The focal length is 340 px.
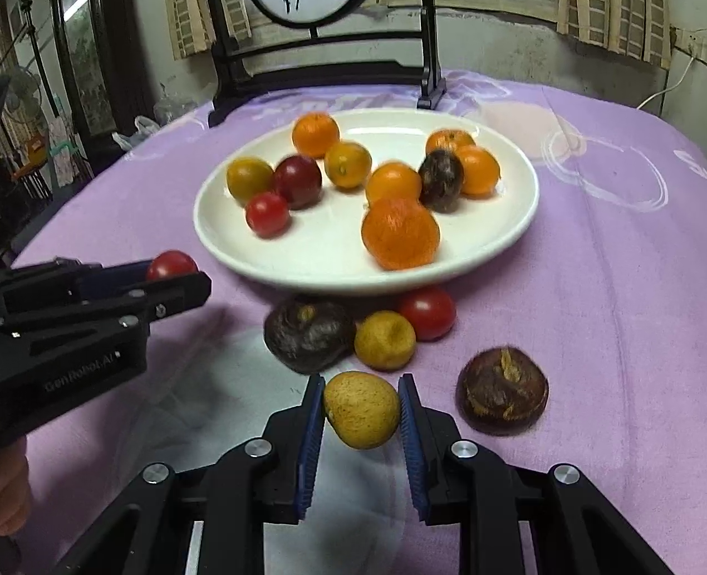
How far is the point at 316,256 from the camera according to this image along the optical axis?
0.22m

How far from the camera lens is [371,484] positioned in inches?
5.03

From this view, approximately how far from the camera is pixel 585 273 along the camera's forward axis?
185mm

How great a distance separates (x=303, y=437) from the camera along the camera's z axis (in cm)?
8.3

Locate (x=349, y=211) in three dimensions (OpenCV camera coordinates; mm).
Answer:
(-3, -56, 247)

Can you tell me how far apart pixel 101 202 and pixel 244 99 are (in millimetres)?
315

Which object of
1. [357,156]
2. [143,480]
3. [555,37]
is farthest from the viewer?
[555,37]

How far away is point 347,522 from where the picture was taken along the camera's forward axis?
11.7 cm

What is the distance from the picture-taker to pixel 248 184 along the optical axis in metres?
0.25

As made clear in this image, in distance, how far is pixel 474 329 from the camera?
0.571ft

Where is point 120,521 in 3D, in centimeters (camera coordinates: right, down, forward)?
(-4.8, 4.7, 4.5)

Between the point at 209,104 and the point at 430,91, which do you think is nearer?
the point at 430,91

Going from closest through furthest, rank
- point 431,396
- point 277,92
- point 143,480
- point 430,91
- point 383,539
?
point 143,480 < point 383,539 < point 431,396 < point 430,91 < point 277,92

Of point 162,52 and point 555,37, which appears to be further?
point 162,52

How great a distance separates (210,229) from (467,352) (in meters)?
0.18

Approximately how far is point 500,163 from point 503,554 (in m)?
0.27

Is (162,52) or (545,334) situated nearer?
(545,334)

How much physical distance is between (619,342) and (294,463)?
0.591 feet

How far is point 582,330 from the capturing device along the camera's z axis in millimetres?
160

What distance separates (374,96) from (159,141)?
34.5cm

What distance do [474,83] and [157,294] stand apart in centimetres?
52.2

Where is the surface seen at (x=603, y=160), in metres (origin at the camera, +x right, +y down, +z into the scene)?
(0.257, -0.135, 0.269)

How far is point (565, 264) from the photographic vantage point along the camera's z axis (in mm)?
194
